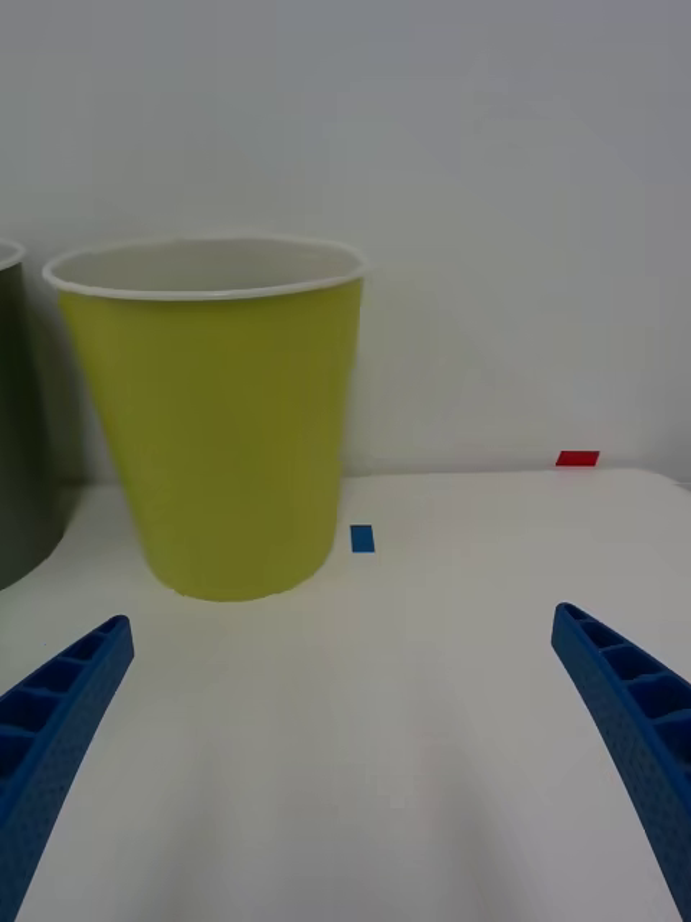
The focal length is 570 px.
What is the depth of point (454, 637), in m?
0.393
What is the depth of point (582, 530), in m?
0.505
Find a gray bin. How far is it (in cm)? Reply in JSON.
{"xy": [22, 431], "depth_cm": 40.0}
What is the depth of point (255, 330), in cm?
30.4
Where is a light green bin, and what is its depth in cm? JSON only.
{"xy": [216, 431], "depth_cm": 33.7}
